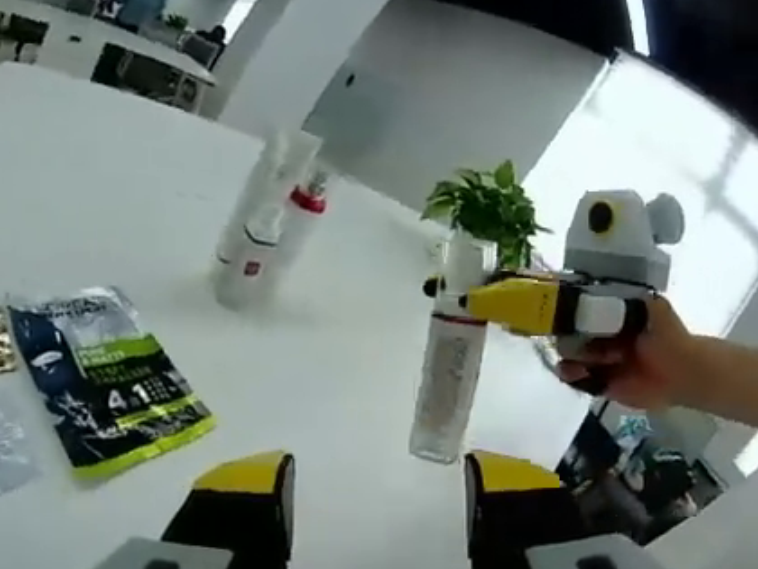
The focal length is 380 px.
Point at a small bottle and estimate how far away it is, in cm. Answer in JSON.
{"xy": [452, 365], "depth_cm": 19.4}
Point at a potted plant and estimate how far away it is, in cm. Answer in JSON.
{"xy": [488, 206], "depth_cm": 108.1}
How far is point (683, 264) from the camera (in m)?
1.85
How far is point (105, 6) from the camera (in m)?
2.19
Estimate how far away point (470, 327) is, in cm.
19.0
